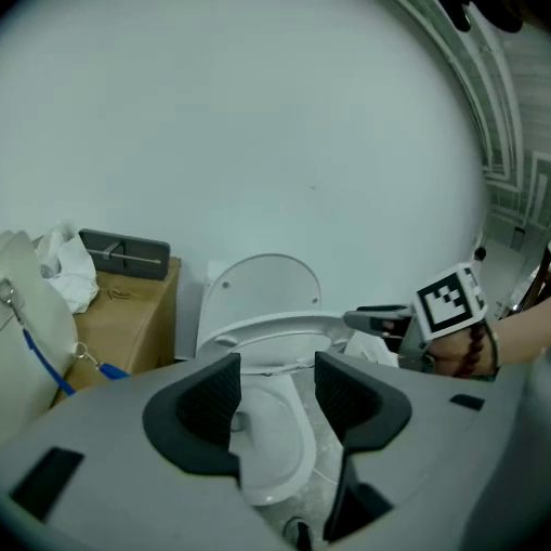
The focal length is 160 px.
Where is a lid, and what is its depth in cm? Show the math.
Pixel: (263, 284)
Edges: (203, 307), (314, 274)
Size in the image = √((314 − 203)² + (307 − 274)²) = 116 px
True size ≈ 32.1 cm
Distance from the camera = focal length × true size ÷ size in the image = 160 × 32.1 ÷ 116 = 44.3 cm
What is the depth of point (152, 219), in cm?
45.3
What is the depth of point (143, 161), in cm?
36.3
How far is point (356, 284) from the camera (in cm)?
87.3
